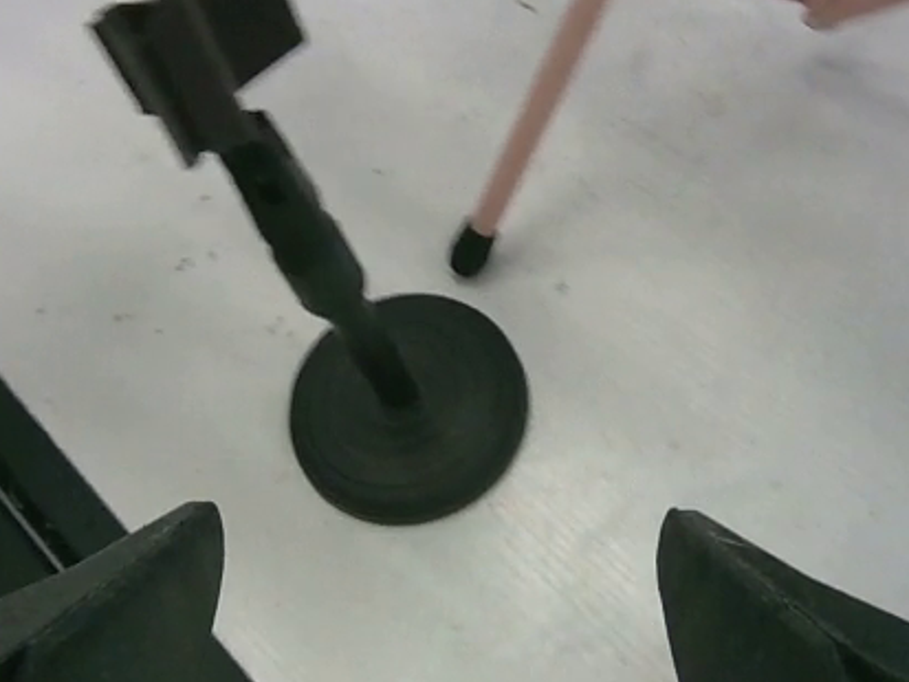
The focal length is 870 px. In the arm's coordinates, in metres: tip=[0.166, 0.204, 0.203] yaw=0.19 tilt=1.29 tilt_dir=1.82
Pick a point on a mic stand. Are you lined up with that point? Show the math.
Mic stand: pixel (351, 315)
Going straight down, the gripper lands at: (556, 670)
Error right in the image ≈ -0.055 m
Error up in the image ≈ 0.105 m
Image right, in the arm's axes = (cos(yaw), sin(yaw)) = (cos(0.19), sin(0.19)) = (0.982, 0.189)
Image up, in the arm's axes = (-sin(yaw), cos(yaw)) = (-0.189, 0.982)
Move = error right * image right + error up * image up = -0.055 * (0.982, 0.189) + 0.105 * (-0.189, 0.982) = (-0.074, 0.093) m
Goal = tip + move = (0.166, 0.204) + (-0.074, 0.093) = (0.092, 0.297) m
Distance to move = sqrt((-0.074)^2 + 0.093^2) = 0.119 m
Lined up (within 0.02 m)? 0.119 >= 0.02, so no
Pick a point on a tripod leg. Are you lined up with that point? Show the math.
Tripod leg: pixel (553, 84)
Going straight down, the gripper lands at: (556, 670)
Error right in the image ≈ 0.017 m
Error up in the image ≈ 0.213 m
Image right, in the arm's axes = (cos(yaw), sin(yaw)) = (cos(0.19), sin(0.19)) = (0.982, 0.189)
Image up, in the arm's axes = (-sin(yaw), cos(yaw)) = (-0.189, 0.982)
Move = error right * image right + error up * image up = 0.017 * (0.982, 0.189) + 0.213 * (-0.189, 0.982) = (-0.024, 0.212) m
Goal = tip + move = (0.166, 0.204) + (-0.024, 0.212) = (0.142, 0.416) m
Distance to move = sqrt((-0.024)^2 + 0.212^2) = 0.213 m
Lined up (within 0.02 m)? 0.213 >= 0.02, so no
